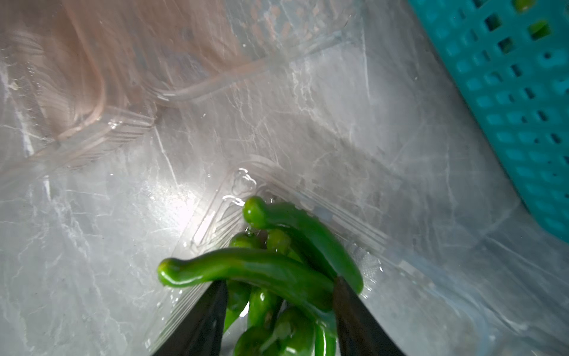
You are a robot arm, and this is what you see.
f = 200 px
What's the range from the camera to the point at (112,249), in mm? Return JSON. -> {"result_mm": 157}
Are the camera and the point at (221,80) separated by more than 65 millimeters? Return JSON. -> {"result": true}
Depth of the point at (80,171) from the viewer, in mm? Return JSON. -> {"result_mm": 155}
